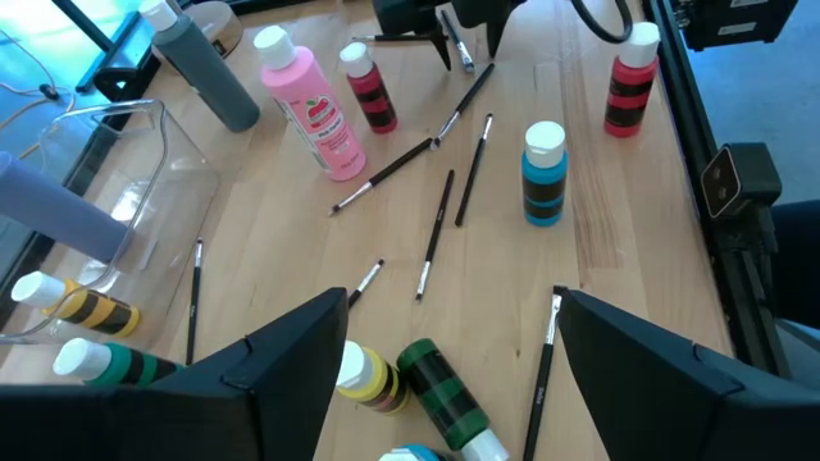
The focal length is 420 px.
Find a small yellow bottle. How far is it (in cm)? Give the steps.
Location: (372, 384)
Endpoints: (361, 404), (382, 359)
Apparent size = sqrt((382 - 361)^2 + (404 - 359)^2) = 50 px
Real size ≈ 3.1 cm
Depth = focal length * real size / apparent size = 420 * 3.1 / 50 = 26.0 cm
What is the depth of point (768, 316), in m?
0.289
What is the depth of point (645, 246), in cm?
33.8
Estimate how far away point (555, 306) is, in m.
0.327
